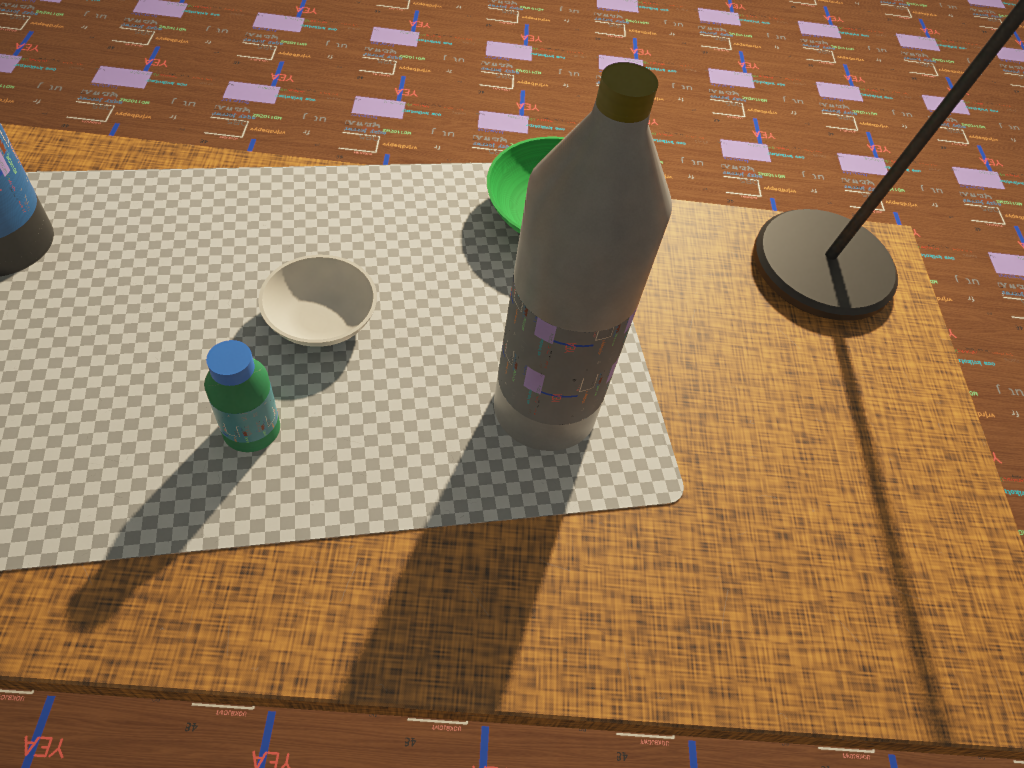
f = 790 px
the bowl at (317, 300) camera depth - 69.5 cm.
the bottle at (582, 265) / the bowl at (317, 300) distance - 31.7 cm.
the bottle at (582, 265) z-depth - 46.0 cm.
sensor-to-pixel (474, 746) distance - 115.3 cm.
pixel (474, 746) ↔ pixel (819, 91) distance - 195.5 cm.
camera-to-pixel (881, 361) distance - 73.2 cm.
